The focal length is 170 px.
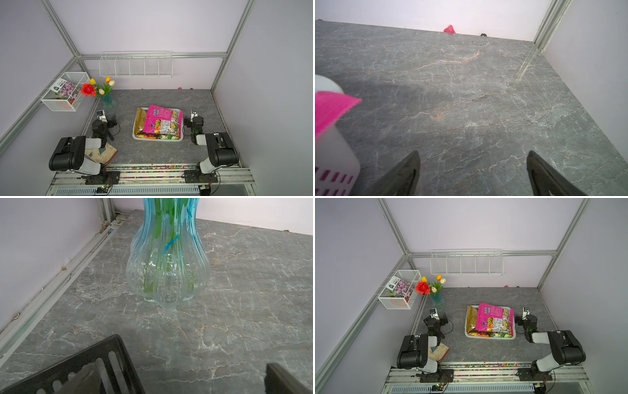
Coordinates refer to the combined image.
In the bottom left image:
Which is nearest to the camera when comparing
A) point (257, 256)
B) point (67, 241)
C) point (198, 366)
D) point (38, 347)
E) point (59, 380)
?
point (59, 380)

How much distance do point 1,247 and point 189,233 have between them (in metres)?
0.256

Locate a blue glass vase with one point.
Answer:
(169, 257)

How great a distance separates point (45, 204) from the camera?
0.308m

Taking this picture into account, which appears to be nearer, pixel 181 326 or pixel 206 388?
pixel 206 388

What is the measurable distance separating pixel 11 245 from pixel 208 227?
36.1 cm

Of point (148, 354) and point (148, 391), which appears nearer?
point (148, 391)

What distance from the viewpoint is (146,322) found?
234 mm

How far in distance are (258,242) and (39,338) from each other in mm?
407

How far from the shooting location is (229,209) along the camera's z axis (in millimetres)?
377

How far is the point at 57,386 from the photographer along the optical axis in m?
0.167

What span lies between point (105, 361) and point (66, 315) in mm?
107

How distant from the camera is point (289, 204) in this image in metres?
0.335

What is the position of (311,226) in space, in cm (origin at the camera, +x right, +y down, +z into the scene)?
(37.5, -15.5, 34.9)

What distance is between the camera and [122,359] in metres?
0.174

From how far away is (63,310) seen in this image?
253 millimetres

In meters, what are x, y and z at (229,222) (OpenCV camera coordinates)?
(0.187, -0.174, 0.396)

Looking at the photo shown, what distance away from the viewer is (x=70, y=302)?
0.854 feet
